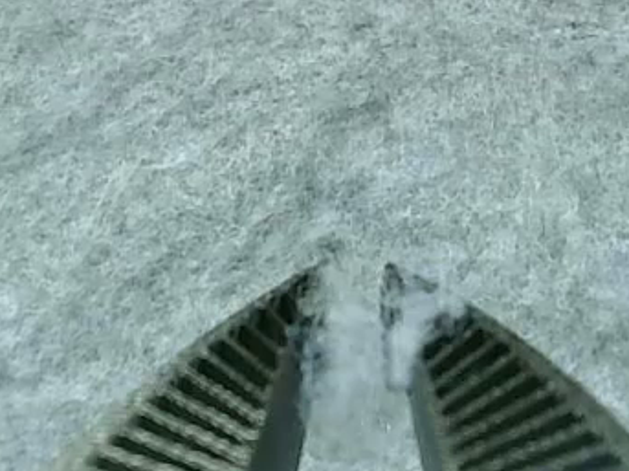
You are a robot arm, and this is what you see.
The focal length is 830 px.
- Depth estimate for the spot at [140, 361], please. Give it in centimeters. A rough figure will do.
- about 18 centimeters
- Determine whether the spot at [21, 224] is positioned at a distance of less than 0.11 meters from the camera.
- no
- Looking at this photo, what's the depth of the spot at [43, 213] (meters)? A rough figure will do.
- about 0.20 meters
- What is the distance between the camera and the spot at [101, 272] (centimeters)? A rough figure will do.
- about 19 centimeters
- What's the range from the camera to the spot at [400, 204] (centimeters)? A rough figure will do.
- about 19 centimeters
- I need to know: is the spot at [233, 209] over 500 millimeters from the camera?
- no
